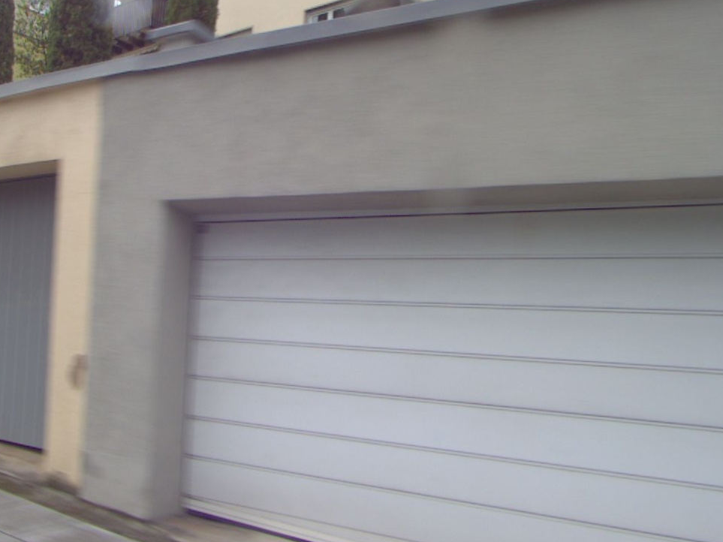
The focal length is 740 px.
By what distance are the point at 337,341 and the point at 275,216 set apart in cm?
89

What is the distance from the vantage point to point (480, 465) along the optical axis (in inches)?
163

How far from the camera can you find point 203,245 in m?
5.06

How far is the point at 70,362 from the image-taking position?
5065 millimetres

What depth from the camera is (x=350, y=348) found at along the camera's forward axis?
453 centimetres

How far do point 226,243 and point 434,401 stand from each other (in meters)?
1.75

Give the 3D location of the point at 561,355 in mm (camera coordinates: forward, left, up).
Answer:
(4045, -1037, -435)

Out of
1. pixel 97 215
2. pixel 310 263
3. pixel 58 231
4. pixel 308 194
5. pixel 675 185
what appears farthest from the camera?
pixel 58 231

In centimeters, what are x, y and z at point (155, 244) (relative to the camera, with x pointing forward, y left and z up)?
(477, 135, 17)

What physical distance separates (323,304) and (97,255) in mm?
1656

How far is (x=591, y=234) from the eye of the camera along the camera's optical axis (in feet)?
13.3

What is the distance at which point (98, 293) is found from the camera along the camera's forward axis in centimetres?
496

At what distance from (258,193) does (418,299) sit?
1.12 meters

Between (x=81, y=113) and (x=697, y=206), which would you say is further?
(x=81, y=113)

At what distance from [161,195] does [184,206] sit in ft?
0.52

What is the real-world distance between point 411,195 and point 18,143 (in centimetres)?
329

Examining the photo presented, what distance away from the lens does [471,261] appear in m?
4.25

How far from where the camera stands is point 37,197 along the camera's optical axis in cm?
589

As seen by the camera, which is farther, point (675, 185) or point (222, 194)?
point (222, 194)

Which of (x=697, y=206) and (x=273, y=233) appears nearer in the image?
(x=697, y=206)

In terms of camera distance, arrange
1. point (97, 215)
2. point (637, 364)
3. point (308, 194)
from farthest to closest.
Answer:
point (97, 215)
point (308, 194)
point (637, 364)

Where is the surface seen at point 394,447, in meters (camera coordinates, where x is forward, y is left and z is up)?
(4.34, -0.19, -1.00)

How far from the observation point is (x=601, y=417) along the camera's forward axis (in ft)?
12.9
